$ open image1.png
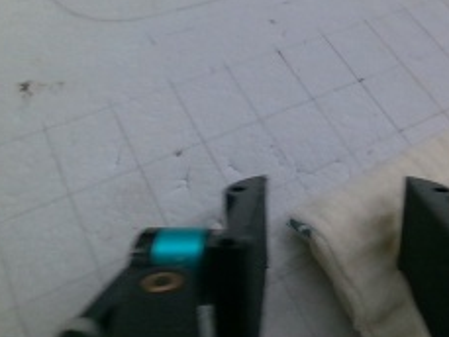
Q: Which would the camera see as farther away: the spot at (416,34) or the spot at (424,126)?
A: spot at (416,34)
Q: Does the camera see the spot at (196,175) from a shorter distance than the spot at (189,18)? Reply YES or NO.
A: YES
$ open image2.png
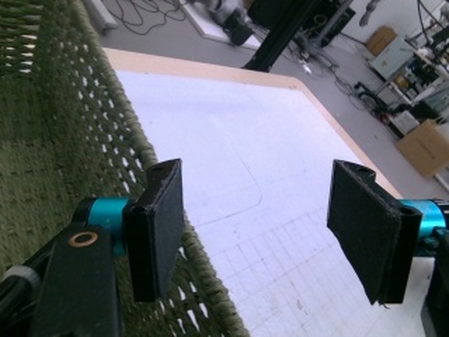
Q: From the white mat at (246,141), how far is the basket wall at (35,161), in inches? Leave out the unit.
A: 10.6
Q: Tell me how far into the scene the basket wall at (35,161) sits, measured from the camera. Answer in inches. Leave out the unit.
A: 9.6
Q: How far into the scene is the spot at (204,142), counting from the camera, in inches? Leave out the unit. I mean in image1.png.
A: 5.2
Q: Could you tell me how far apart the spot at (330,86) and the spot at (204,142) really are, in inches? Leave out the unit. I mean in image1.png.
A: 1.9
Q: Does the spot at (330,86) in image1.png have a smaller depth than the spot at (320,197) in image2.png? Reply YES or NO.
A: YES
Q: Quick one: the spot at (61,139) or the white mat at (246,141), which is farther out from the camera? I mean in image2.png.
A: white mat at (246,141)
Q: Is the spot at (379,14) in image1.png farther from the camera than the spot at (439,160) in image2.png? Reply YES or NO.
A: NO
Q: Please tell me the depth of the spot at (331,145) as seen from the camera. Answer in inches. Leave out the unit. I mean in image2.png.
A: 23.2
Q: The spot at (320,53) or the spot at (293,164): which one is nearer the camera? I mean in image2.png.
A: spot at (293,164)
